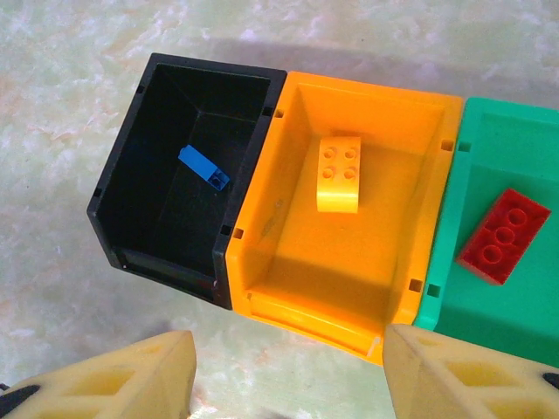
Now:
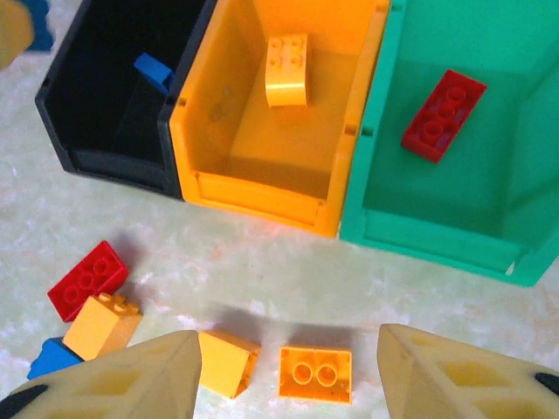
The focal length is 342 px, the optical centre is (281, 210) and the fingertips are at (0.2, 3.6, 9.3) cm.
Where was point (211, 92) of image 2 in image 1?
[265, 213]
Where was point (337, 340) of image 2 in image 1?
out of view
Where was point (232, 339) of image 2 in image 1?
out of view
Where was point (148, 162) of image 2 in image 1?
[198, 273]
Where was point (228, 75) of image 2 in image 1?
[280, 189]
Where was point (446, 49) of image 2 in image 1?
[505, 159]
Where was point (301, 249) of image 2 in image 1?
[350, 361]
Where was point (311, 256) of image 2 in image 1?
[359, 369]
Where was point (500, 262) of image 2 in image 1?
out of view
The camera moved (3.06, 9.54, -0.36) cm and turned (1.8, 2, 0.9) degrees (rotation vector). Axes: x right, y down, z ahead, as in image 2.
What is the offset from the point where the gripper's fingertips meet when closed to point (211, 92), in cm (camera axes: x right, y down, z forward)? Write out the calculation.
Same point in image 1: (265, 213)
Lens distortion: small
Without the rotation = (265, 213) rotated by (-1.8, -2, -0.9) degrees = (253, 224)
Parallax in y = 224 − 92 = 132 px
Pixels from centre = 224 − 210 = 14 px
Depth = (focal length × move down − pixels from centre × move ahead) ÷ parallax = (342 × 9.54 − 14 × (-0.36)) ÷ 132 = (3262.68 − (-5.04)) ÷ 132 = 3267.72 ÷ 132 = 24.8 cm
Right of the camera = (x − centre x) × depth ÷ focal length = (211 − 281) × 24.8 ÷ 342 = -5.1 cm
Down from the camera = (y − centre y) × depth ÷ focal length = (92 − 210) × 24.8 ÷ 342 = -8.6 cm
From the fingertips = (right, down, depth) − fingertips = (-5.1, -8.6, 24.8) − (0.2, 3.6, 9.3) = (-5.3, -12.2, 15.5) cm
Would the fingertips close on that exact spot? no
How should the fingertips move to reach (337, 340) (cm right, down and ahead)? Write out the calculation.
Same point in image 1: out of view, so can't triangulate
Estimated depth ≈ 24.5 cm
Right of the camera = (x − centre x) × depth ÷ focal length = (337 − 281) × 24.5 ÷ 342 = 4.0 cm
Down from the camera = (y − centre y) × depth ÷ focal length = (340 − 210) × 24.5 ÷ 342 = 9.3 cm
From the fingertips = (right, down, depth) − fingertips = (4.0, 9.3, 24.5) − (0.2, 3.6, 9.3) = (3.8, 5.7, 15.2) cm
Would the fingertips close on that exact spot? no
